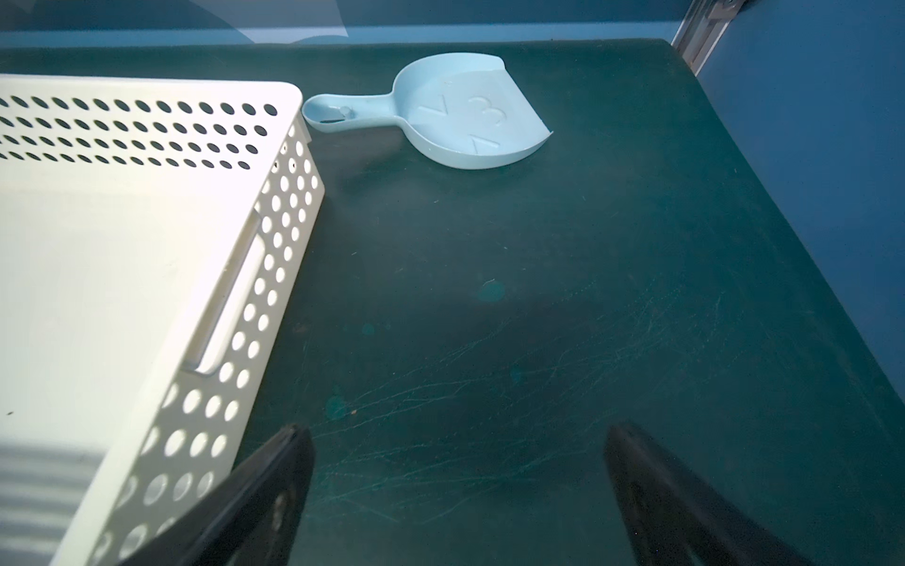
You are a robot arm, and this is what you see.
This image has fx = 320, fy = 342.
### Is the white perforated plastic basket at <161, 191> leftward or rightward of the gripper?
left

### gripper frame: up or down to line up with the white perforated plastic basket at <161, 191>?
up

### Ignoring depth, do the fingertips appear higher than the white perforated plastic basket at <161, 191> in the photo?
no

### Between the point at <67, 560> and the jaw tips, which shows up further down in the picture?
the point at <67, 560>

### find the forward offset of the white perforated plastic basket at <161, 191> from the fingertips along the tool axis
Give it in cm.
19.9

